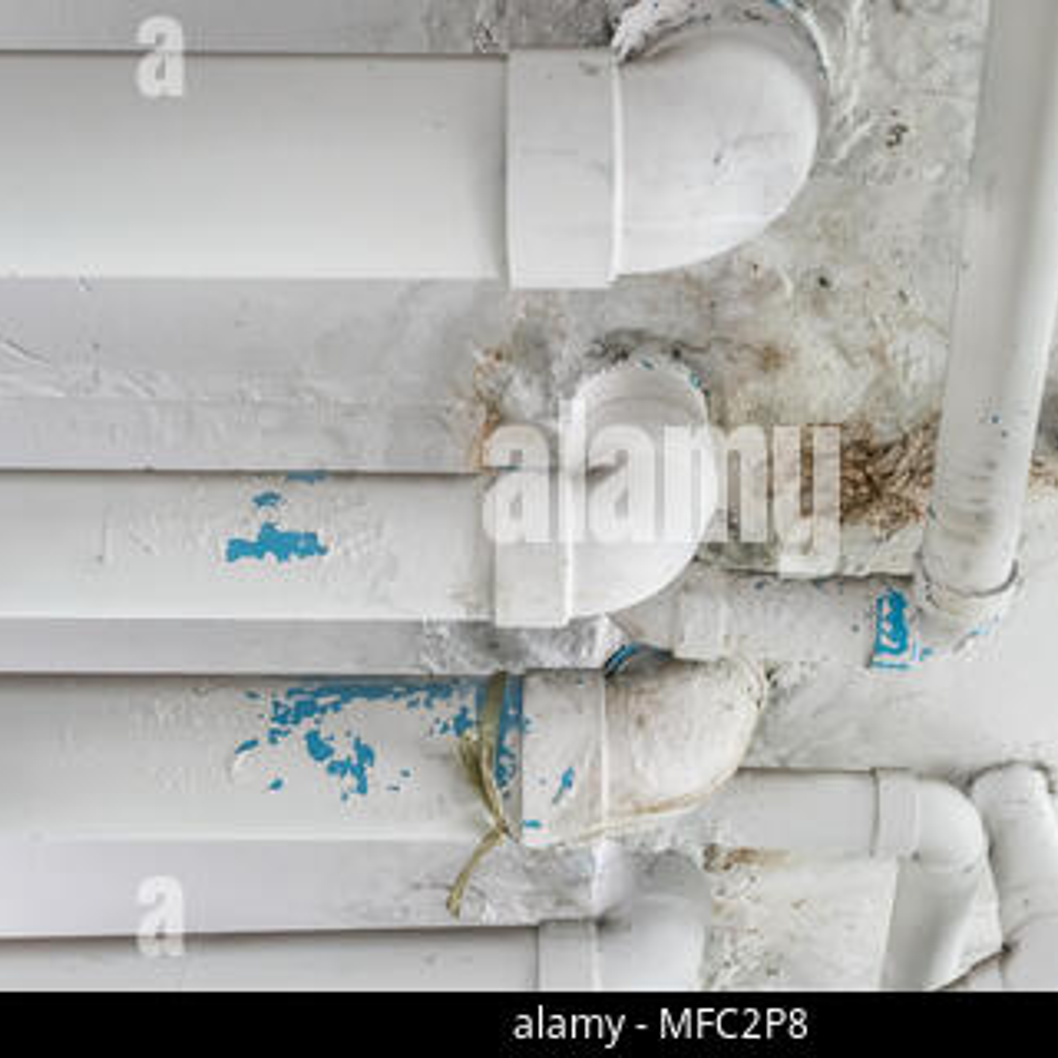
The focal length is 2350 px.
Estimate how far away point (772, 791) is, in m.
1.94
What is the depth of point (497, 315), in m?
1.72
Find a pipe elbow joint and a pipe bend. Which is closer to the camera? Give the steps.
Pipe elbow joint: at (603, 500), depth ≈ 162.0 cm
Pipe bend: at (712, 143), depth ≈ 143.2 cm
Compare the depths: 143.2 < 162.0
Closer: pipe bend
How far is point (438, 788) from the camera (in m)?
1.72
